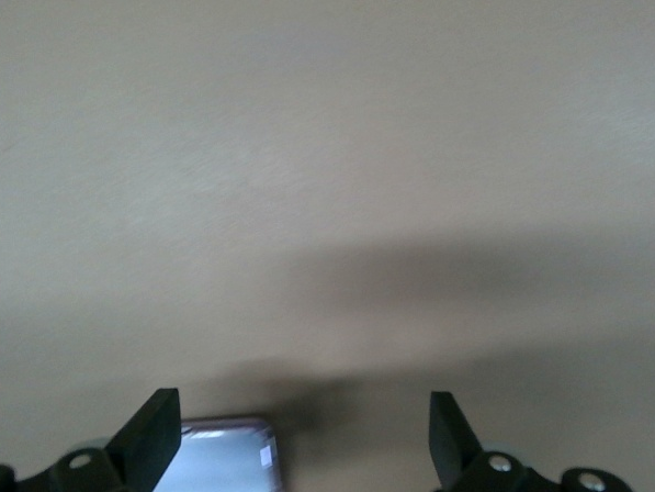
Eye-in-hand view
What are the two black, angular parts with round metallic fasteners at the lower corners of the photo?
They appear to be the fingers of the gripper that carries the camera.
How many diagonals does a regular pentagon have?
Five diagonals
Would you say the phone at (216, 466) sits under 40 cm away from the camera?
Yes.
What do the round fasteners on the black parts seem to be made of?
The round fasteners seem to be made of metal.
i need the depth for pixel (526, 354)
That's 18.3 cm.
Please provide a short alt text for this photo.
A robotic gripper's black fingers are seen over a plain, pale surface with soft shadows and a partly visible shiny object at the bottom edge.
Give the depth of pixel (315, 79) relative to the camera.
18.2 cm.
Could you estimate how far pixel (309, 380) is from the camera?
Around 18.9 cm.
